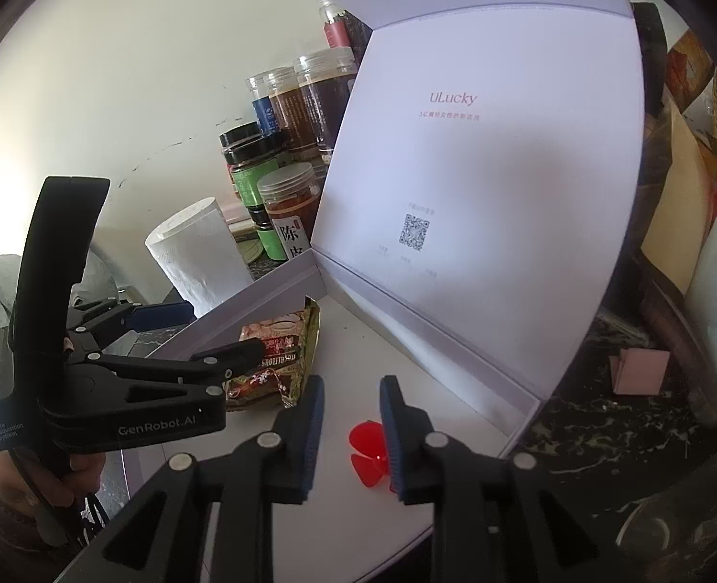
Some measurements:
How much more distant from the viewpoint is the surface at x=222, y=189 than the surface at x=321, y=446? Approx. 0.280 metres.
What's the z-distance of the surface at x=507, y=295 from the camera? Approx. 0.132 metres.
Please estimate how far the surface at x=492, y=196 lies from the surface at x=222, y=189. Approx. 0.464 metres.
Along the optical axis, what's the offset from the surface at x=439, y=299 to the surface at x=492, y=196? Approx. -0.030 metres.
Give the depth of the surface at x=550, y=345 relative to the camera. Approx. 0.114 metres.
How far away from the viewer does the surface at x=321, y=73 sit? Approx. 0.214 metres.
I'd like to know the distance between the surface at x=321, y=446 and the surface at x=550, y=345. Approx. 0.153 metres.
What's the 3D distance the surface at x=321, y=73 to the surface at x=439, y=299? Approx. 0.225 metres.
